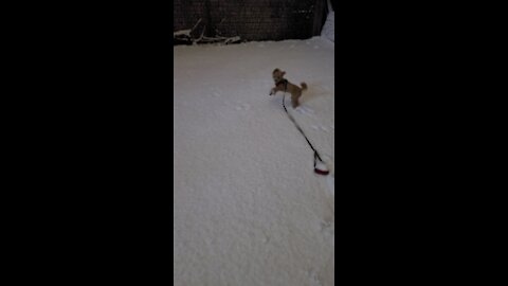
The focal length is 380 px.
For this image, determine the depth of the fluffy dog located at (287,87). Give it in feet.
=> 15.8 ft.
